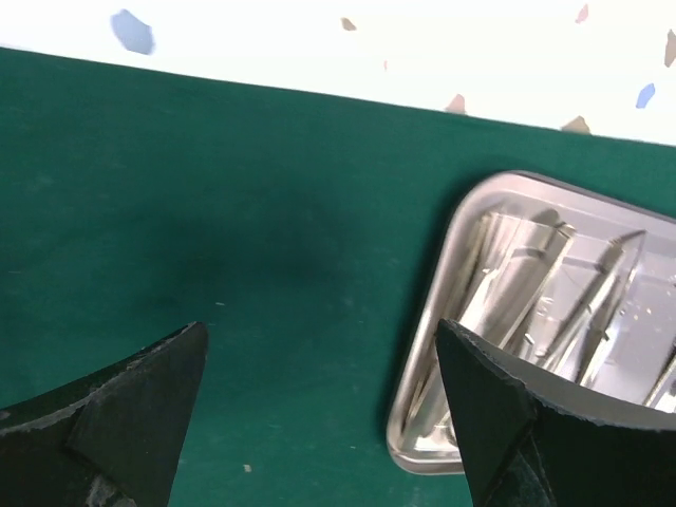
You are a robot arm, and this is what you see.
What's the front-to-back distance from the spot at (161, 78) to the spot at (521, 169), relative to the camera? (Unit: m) 0.056
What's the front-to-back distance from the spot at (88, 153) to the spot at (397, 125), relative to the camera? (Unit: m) 0.032
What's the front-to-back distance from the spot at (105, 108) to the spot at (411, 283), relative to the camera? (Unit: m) 0.057
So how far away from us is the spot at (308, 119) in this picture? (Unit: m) 0.162
